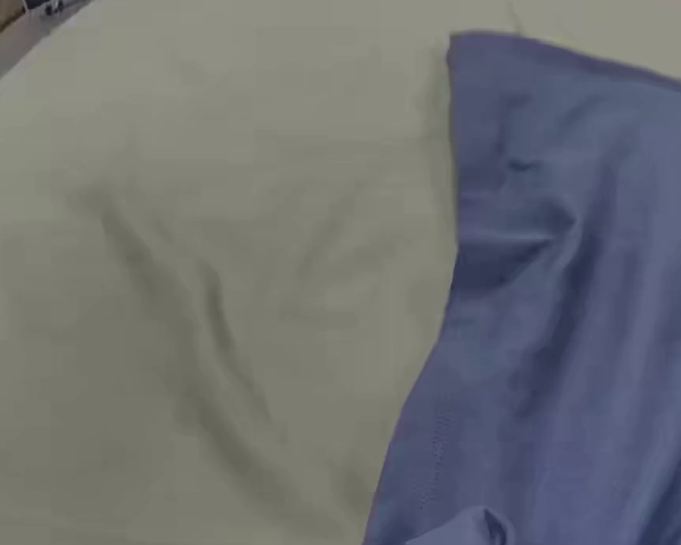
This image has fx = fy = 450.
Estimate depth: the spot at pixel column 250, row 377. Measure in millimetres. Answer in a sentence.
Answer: The camera sees the spot at pixel column 250, row 377 at a depth of 207 millimetres.
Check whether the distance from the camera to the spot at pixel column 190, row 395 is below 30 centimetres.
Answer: yes
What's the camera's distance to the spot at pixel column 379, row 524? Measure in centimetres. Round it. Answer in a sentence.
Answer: Along the camera's viewing axis, the spot at pixel column 379, row 524 is 16 centimetres out.
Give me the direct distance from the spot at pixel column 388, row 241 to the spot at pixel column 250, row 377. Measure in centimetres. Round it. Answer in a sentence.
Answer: The real-world distance between the spot at pixel column 388, row 241 and the spot at pixel column 250, row 377 is approximately 10 centimetres.
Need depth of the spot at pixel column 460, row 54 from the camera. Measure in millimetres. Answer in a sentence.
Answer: The distance from the camera to the spot at pixel column 460, row 54 is 361 millimetres.
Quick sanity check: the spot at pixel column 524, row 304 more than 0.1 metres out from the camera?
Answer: yes
